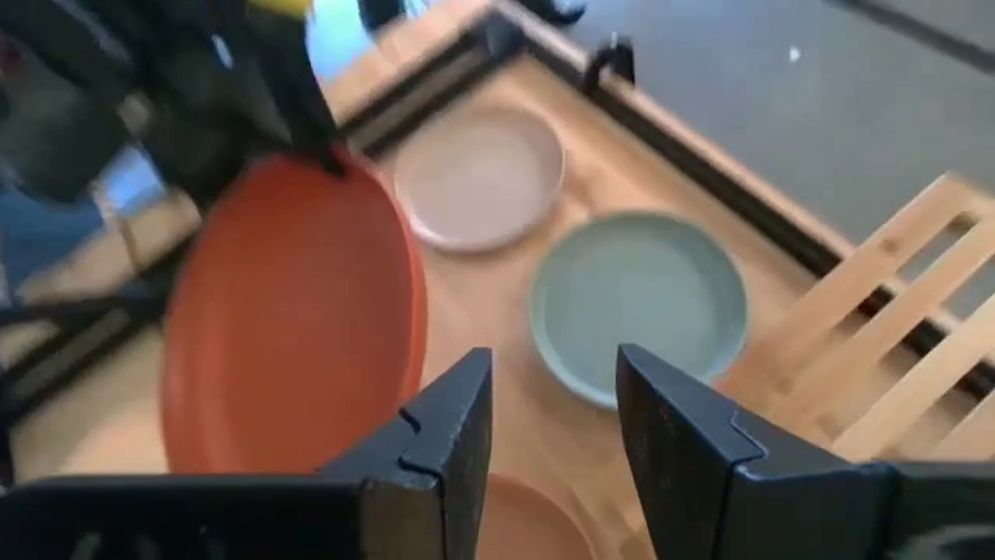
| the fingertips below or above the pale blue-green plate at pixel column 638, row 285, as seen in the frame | Below |
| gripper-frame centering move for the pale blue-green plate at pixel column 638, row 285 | Right by 109 mm / down by 110 mm |
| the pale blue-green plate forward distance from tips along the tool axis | 337 mm |
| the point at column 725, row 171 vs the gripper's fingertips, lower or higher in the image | Higher |
